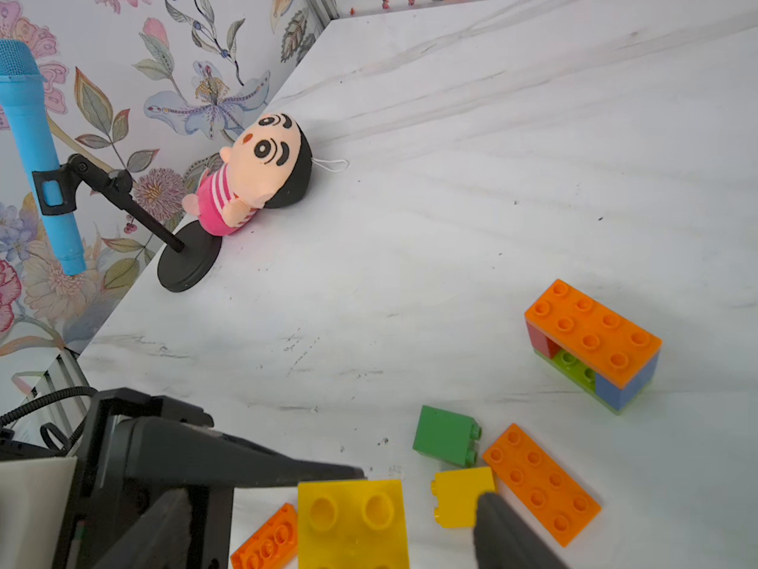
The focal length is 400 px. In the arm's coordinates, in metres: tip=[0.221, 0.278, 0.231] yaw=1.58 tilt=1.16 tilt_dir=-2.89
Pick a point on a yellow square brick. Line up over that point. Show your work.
Yellow square brick: pixel (352, 527)
Going straight down, the gripper lands at: (365, 533)
Error right in the picture ≈ -0.004 m
Error up in the picture ≈ 0.002 m
Picture right, in the arm's axes = (cos(yaw), sin(yaw)) = (cos(1.58), sin(1.58)) = (-0.009, 1.000)
Picture up, in the arm's axes = (-sin(yaw), cos(yaw)) = (-1.000, -0.009)
Move = error right · picture right + error up · picture up = -0.004 · (-0.009, 1.000) + 0.002 · (-1.000, -0.009) = (-0.002, -0.004) m
Goal = tip + move = (0.221, 0.278) + (-0.002, -0.004) = (0.219, 0.274) m
Distance to move = √((-0.002)² + (-0.004)²) = 0.004 m
Lined up already (within 0.02 m)? 0.004 < 0.02, so yes
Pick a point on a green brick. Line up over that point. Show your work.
Green brick: pixel (449, 434)
Going straight down, the gripper lands at: (365, 533)
Error right in the picture ≈ -0.015 m, ignoring height (the point only appears right of the landing spot because of the viewpoint)
Error up in the picture ≈ 0.080 m
Picture right, in the arm's axes = (cos(yaw), sin(yaw)) = (cos(1.58), sin(1.58)) = (-0.009, 1.000)
Picture up, in the arm's axes = (-sin(yaw), cos(yaw)) = (-1.000, -0.009)
Move = error right · picture right + error up · picture up = -0.015 · (-0.009, 1.000) + 0.080 · (-1.000, -0.009) = (-0.080, -0.016) m
Goal = tip + move = (0.221, 0.278) + (-0.080, -0.016) = (0.141, 0.262) m
Distance to move = √((-0.080)² + (-0.016)²) = 0.082 m
Lined up already (within 0.02 m)? 0.082 ≥ 0.02, so no
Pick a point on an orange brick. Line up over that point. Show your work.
Orange brick: pixel (554, 496)
Going straight down, the gripper lands at: (365, 533)
Error right in the picture ≈ 0.040 m
Error up in the picture ≈ 0.038 m
Picture right, in the arm's axes = (cos(yaw), sin(yaw)) = (cos(1.58), sin(1.58)) = (-0.009, 1.000)
Picture up, in the arm's axes = (-sin(yaw), cos(yaw)) = (-1.000, -0.009)
Move = error right · picture right + error up · picture up = 0.040 · (-0.009, 1.000) + 0.038 · (-1.000, -0.009) = (-0.038, 0.040) m
Goal = tip + move = (0.221, 0.278) + (-0.038, 0.040) = (0.183, 0.318) m
Distance to move = √((-0.038)² + 0.040²) = 0.055 m
Lined up already (within 0.02 m)? 0.055 ≥ 0.02, so no
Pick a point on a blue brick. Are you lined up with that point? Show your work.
Blue brick: pixel (610, 393)
Going straight down, the gripper lands at: (365, 533)
Error right in the picture ≈ 0.086 m
Error up in the picture ≈ 0.081 m
Picture right, in the arm's axes = (cos(yaw), sin(yaw)) = (cos(1.58), sin(1.58)) = (-0.009, 1.000)
Picture up, in the arm's axes = (-sin(yaw), cos(yaw)) = (-1.000, -0.009)
Move = error right · picture right + error up · picture up = 0.086 · (-0.009, 1.000) + 0.081 · (-1.000, -0.009) = (-0.082, 0.085) m
Goal = tip + move = (0.221, 0.278) + (-0.082, 0.085) = (0.139, 0.363) m
Distance to move = √((-0.082)² + 0.085²) = 0.118 m
Lined up (within 0.02 m)? 0.118 ≥ 0.02, so no
